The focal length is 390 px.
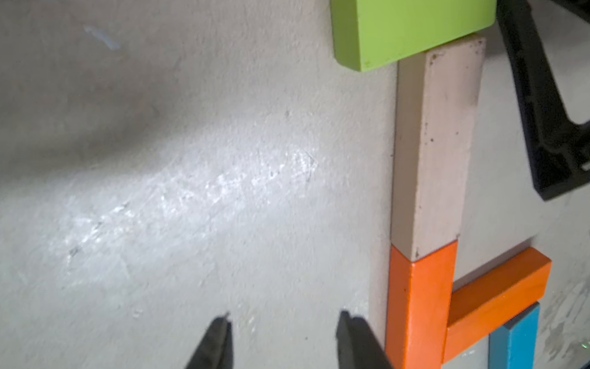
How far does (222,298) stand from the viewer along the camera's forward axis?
146 millimetres

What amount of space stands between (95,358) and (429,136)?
0.131 m

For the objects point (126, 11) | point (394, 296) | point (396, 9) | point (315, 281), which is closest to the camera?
point (126, 11)

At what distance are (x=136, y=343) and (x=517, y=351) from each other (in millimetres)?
251

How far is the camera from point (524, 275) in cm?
24.4

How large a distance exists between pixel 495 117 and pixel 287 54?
4.46 inches

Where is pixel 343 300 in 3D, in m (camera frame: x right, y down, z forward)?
(0.021, 0.046, 0.181)

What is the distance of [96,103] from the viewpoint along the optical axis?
3.80 inches

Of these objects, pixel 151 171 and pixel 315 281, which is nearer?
pixel 151 171

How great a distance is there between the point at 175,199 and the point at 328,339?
0.342ft

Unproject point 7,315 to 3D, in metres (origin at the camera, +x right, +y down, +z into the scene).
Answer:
(-0.078, 0.032, 0.113)

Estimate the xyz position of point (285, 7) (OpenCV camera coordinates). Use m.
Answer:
(-0.003, -0.048, 0.107)

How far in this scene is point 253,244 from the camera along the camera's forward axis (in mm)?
142

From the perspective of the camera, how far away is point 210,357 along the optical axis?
8.5 centimetres

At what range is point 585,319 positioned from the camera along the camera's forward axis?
0.362 meters

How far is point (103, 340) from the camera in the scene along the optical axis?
131 millimetres

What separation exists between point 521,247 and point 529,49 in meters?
0.147

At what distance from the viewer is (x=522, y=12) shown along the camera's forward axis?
0.130m

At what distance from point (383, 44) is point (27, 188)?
103 millimetres

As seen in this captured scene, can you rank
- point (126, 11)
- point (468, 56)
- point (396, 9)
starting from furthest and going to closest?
point (468, 56) > point (396, 9) > point (126, 11)

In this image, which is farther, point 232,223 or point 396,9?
point 232,223

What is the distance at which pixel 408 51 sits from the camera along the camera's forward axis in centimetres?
12.0
